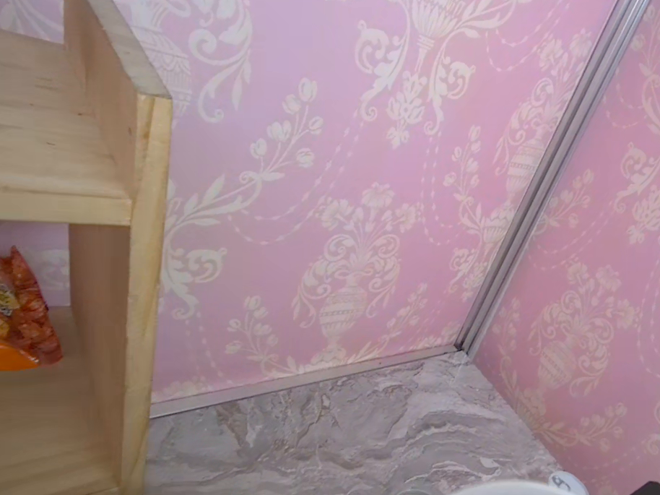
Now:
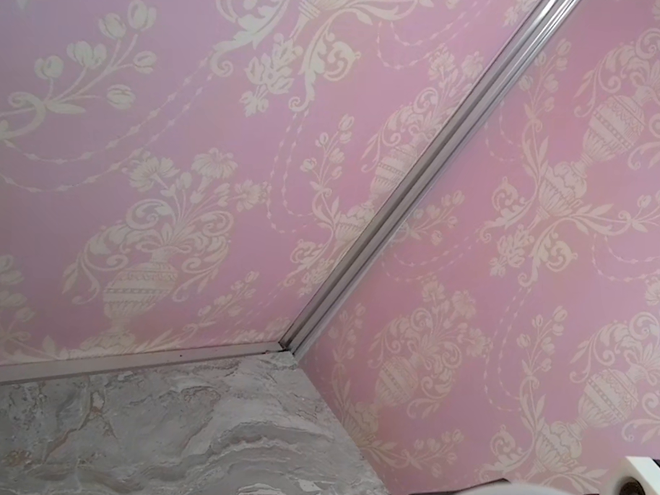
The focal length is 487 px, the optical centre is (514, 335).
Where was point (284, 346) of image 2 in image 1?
[458, 347]
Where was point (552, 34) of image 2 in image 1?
out of view
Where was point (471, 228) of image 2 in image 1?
[605, 202]
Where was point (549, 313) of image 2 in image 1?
out of view
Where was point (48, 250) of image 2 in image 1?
[279, 288]
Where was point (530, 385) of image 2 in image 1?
out of view
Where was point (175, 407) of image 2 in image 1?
[378, 402]
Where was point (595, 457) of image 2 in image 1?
out of view
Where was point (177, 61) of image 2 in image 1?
[338, 118]
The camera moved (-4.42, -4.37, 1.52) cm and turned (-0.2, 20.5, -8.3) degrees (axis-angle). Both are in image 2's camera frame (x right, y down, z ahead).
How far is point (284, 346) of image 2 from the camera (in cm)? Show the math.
In image 1: (458, 347)
Lens distortion: small
With the camera's turn undone = (458, 347) rotated by (0.2, -20.5, 8.3) degrees = (265, 324)
Disparity in y = 324 - 346 = -22 px
Pixels from centre = 324 - 335 = -11 px
Depth = (focal length × move down - pixels from centre × move ahead) / disparity = (487 × (-4.37) - (-11) × 1.52) / (-22) = (-2128.19 - (-16.72)) / (-22) = -2111.47 / (-22) = 96.0 cm
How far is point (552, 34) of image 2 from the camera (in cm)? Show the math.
In image 1: out of view, so can't triangulate
Estimated depth ≈ 76.8 cm
